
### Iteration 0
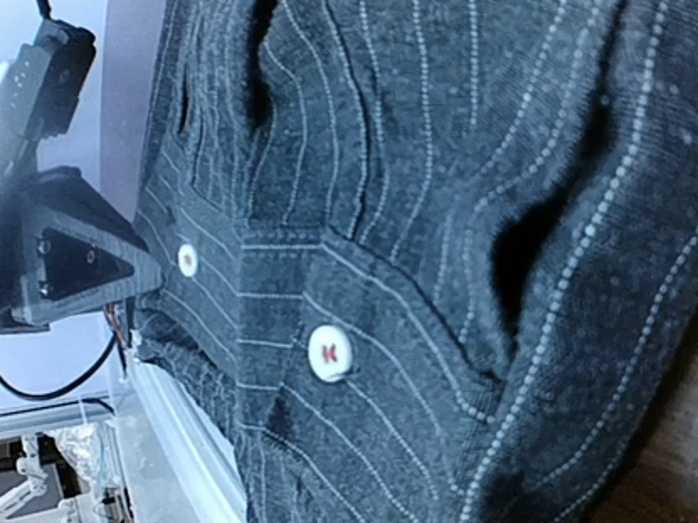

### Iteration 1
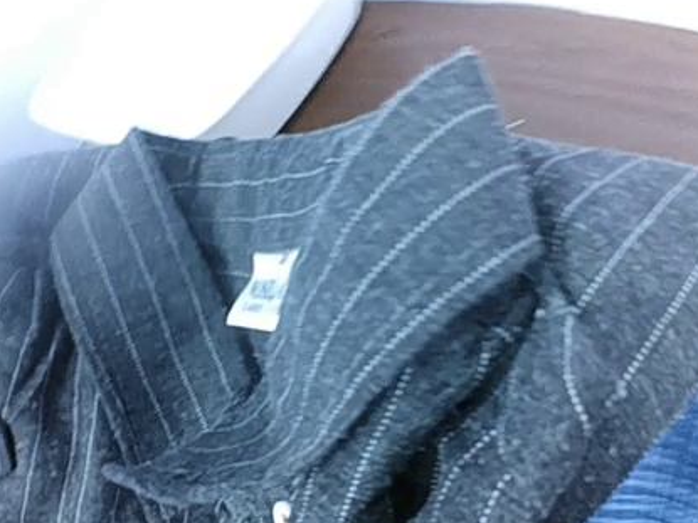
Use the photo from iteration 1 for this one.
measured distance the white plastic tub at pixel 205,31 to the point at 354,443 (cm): 62
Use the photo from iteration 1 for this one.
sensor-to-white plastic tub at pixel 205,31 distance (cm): 60
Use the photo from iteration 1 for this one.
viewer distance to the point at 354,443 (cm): 9
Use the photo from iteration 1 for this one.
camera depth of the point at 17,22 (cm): 57
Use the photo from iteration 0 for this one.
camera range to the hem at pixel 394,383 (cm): 10
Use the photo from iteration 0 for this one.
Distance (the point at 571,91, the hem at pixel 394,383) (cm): 6
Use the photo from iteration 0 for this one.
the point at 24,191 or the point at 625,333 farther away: point at 24,191
